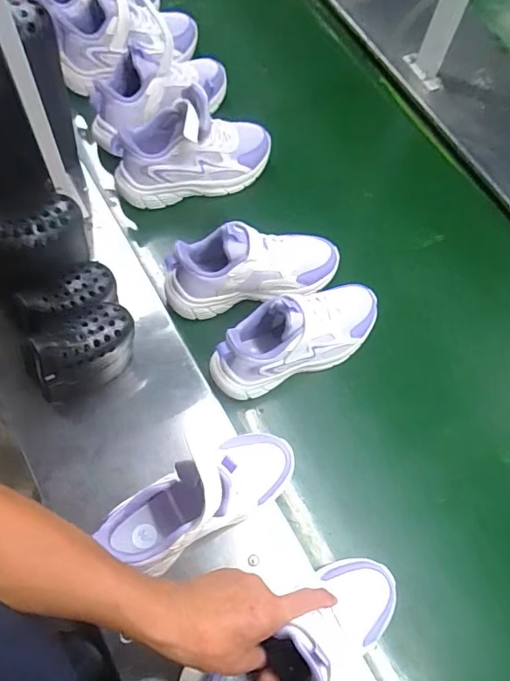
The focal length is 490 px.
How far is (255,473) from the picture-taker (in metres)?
0.531

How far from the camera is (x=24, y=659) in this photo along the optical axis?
0.285 m

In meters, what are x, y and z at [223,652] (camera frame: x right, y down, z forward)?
(-0.025, 0.247, 0.357)

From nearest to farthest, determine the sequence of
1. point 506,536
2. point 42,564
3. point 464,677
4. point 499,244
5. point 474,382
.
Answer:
1. point 42,564
2. point 464,677
3. point 506,536
4. point 474,382
5. point 499,244

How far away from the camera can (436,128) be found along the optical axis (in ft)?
2.968

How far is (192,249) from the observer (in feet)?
2.180

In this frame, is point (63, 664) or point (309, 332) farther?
point (309, 332)

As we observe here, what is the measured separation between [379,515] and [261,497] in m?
0.181

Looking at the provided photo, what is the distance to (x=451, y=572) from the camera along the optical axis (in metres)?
0.573

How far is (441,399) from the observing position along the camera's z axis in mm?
678

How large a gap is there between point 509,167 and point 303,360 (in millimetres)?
506

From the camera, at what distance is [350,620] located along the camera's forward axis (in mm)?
468

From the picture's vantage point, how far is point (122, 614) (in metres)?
0.325

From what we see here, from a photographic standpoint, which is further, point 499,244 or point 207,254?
point 499,244

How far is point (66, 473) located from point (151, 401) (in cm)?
13.4

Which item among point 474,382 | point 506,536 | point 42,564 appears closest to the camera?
point 42,564

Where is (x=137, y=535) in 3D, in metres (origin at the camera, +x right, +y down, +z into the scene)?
(-0.127, 0.211, 0.505)

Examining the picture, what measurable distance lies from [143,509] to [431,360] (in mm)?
447

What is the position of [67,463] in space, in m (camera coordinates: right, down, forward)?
(-0.224, 0.148, 0.568)

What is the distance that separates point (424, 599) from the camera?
56.0 centimetres

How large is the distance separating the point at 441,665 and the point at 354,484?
0.760 feet

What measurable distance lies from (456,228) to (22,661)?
30.87 inches
